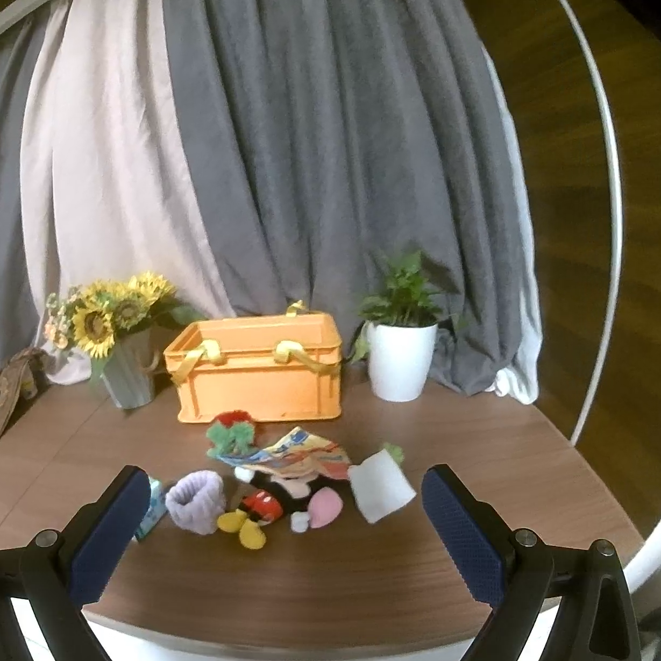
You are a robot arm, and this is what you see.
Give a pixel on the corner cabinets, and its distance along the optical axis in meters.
I can't find the corner cabinets in this picture.

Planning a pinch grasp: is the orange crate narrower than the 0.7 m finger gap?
Yes

